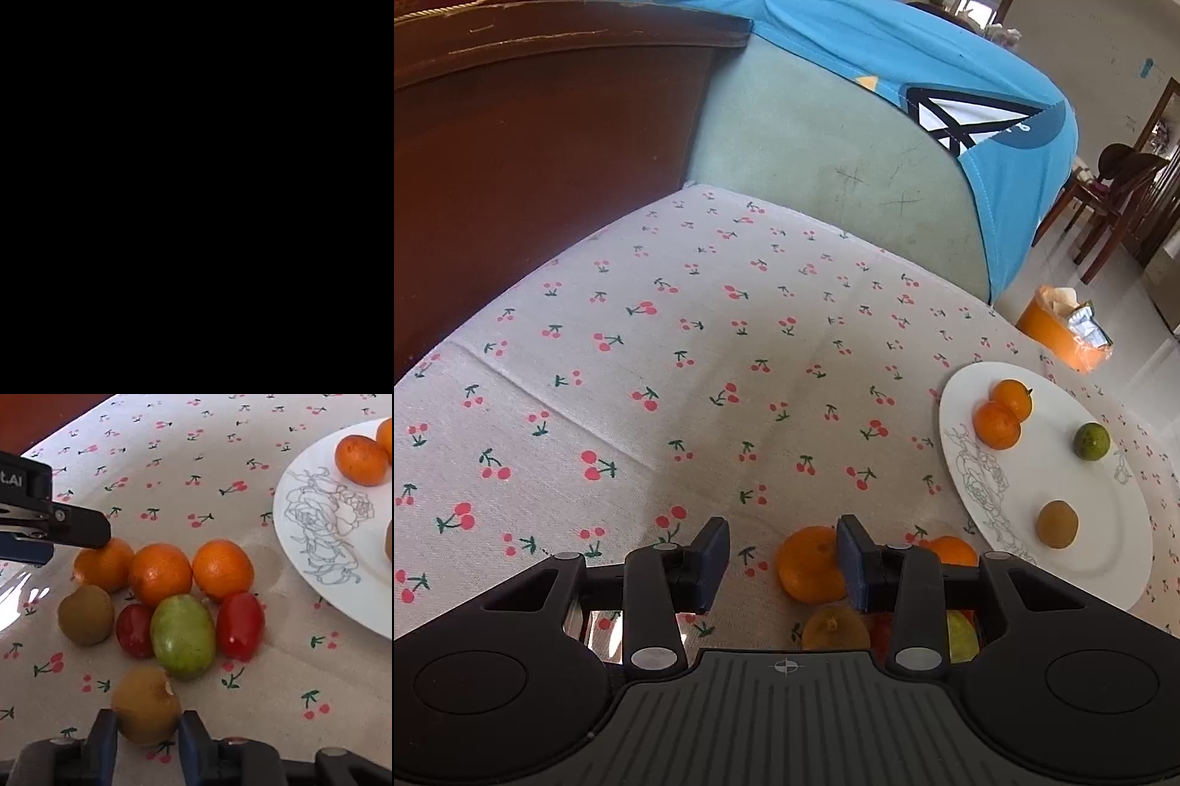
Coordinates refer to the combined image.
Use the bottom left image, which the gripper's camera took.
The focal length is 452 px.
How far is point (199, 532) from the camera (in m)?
0.255
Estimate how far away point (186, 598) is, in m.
0.190
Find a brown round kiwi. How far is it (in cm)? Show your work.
Pixel: (146, 706)
Endpoints: (130, 668), (160, 743)
Span in pixels = sqrt((160 - 130)**2 + (743 - 668)**2) = 81 px
Real span ~ 2.6 cm
Distance = focal length * real span / span in pixels = 452 * 2.6 / 81 = 14.5 cm
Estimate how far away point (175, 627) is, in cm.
18.2
